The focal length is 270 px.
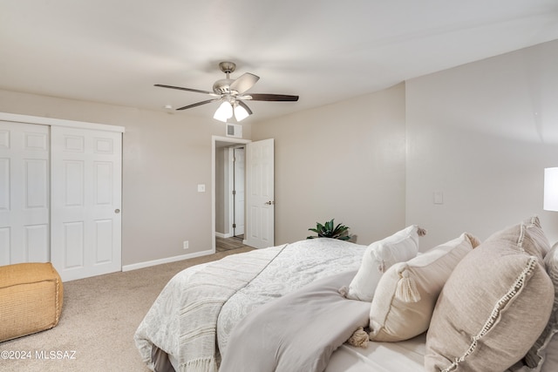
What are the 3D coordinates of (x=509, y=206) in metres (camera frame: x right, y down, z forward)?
(1.99, 0.18, 2.36)

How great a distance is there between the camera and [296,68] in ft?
8.76

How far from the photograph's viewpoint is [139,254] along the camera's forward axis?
13.6ft

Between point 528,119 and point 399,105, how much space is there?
3.93ft

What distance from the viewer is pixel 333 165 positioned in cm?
391

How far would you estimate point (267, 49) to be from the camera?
7.48 feet

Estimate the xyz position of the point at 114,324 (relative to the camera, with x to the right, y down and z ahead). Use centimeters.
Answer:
(-151, 127, 251)

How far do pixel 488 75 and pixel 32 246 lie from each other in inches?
210

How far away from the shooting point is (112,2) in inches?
66.7

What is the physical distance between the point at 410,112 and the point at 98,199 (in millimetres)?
4152

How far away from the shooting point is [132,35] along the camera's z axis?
207 centimetres

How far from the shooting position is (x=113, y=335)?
232 cm

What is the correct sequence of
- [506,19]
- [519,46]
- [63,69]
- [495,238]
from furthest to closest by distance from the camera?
[63,69]
[519,46]
[506,19]
[495,238]

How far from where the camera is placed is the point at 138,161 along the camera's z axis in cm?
412

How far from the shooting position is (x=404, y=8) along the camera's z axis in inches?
69.2

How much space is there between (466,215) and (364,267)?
1871mm

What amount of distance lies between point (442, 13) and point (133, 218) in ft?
14.1

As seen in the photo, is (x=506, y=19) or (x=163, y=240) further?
(x=163, y=240)

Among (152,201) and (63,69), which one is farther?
(152,201)

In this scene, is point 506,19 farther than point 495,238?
Yes

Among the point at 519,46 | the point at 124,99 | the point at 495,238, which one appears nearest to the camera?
the point at 495,238

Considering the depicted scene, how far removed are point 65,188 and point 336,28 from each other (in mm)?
3782

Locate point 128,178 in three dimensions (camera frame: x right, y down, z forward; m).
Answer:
(-2.23, -0.12, 4.05)
